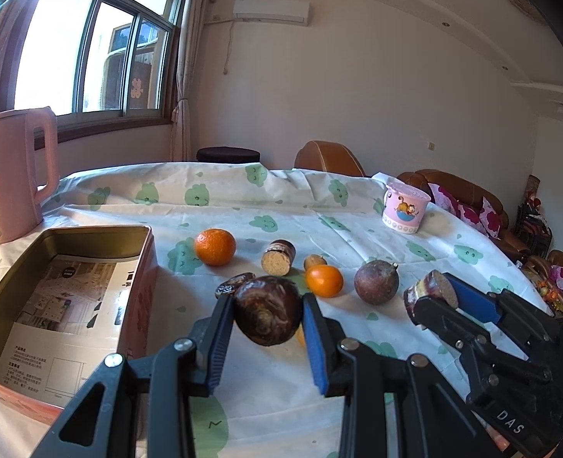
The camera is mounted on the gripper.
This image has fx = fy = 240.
The distance of the dark round fruit located at (267, 309) from the point at (376, 274) is about 6.0 inches.
The z-distance from the camera to the point at (201, 175) is 16.2 inches.
Relative to the camera, the dark round fruit located at (267, 309) sits at a depth of 4.2 inches.
The point at (201, 175) lies at a distance from the point at (416, 153) of about 110.6 inches.
In camera coordinates, the point at (416, 153) has a depth of 95.2 inches.
